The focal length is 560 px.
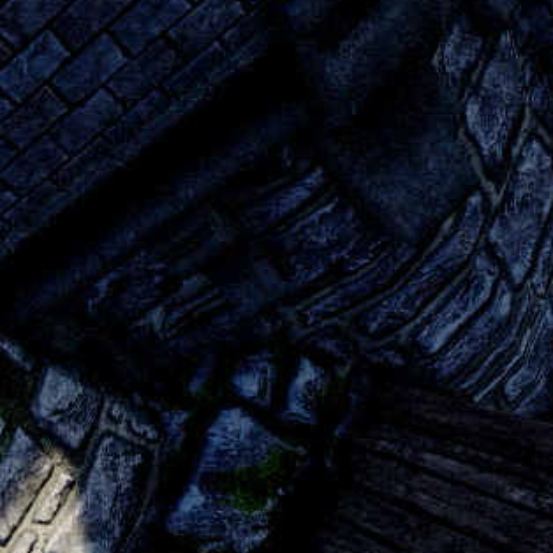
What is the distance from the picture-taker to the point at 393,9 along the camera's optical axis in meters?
1.96

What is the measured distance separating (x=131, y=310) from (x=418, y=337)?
1921mm

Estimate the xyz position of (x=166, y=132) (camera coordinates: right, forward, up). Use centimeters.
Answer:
(-41, 210, 53)

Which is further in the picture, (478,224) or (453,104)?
(478,224)

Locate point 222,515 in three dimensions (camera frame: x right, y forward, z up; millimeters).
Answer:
(-302, 3106, -1341)

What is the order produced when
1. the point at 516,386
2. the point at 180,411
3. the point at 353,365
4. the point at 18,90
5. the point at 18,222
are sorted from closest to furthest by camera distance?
the point at 18,90
the point at 18,222
the point at 180,411
the point at 353,365
the point at 516,386

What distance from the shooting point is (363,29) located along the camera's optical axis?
194 centimetres

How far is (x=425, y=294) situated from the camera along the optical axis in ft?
12.1

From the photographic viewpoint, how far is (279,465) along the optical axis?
330cm

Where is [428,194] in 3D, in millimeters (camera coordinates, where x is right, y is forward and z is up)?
(730, 2734, 390)

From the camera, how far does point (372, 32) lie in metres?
1.95

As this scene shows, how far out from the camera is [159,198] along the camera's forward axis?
8.01 feet

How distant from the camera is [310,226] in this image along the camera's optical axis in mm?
3108

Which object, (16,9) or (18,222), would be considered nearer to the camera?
(16,9)

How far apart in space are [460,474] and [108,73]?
270 cm

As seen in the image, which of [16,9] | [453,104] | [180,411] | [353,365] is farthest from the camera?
[353,365]

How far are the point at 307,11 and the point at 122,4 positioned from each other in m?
0.59

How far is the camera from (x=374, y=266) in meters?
3.38

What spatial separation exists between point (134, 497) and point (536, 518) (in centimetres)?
210

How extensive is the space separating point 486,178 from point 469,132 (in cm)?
38

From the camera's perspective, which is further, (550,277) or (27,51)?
(550,277)

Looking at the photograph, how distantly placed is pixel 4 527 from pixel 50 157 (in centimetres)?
172

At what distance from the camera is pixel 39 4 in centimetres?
178
